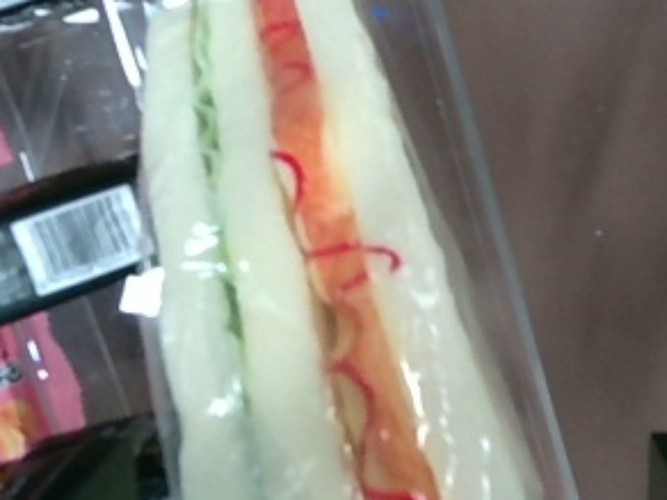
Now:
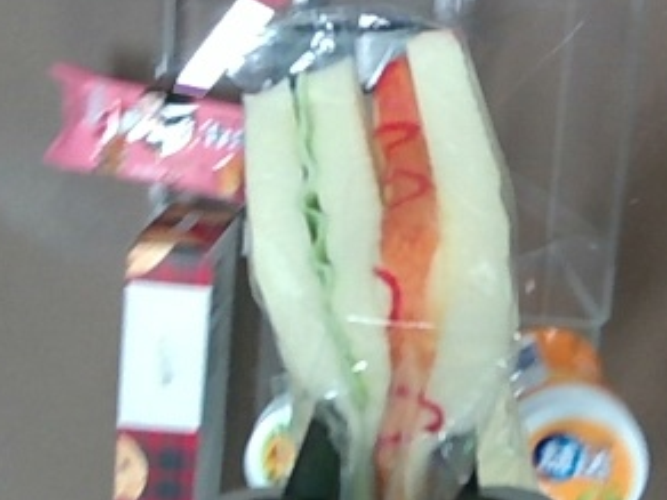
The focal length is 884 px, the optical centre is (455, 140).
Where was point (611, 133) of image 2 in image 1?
[532, 155]
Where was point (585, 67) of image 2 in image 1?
[464, 80]
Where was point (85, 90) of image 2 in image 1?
out of view
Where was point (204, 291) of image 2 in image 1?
out of view
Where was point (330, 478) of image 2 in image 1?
on the gripper
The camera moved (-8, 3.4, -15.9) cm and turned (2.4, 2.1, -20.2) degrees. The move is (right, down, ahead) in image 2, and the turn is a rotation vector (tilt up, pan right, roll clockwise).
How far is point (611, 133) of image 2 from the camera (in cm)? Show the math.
Match in image 1: (532, 155)
Lens distortion: small
With the camera's turn undone = (532, 155) rotated by (-2.4, -2.1, 20.2) degrees = (484, 211)
Disparity in x = 484 - 611 = -127 px
Pixels from centre = 484 - 455 = 29 px
Depth = (focal length * move right - pixels from centre * move ahead) / disparity = (884 * (-8) - 29 * (-15.9)) / (-127) = (-7072 - (-461.1)) / (-127) = -6610.9 / (-127) = 52.1 cm
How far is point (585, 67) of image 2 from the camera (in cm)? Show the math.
Match in image 1: (464, 80)
Lens distortion: small
With the camera's turn undone = (464, 80) rotated by (-2.4, -2.1, 20.2) degrees = (446, 117)
Disparity in x = 446 - 585 = -139 px
Pixels from centre = 446 - 455 = -9 px
Depth = (focal length * move right - pixels from centre * move ahead) / disparity = (884 * (-8) - (-9) * (-15.9)) / (-139) = (-7072 - 143.1) / (-139) = -7215.1 / (-139) = 51.9 cm
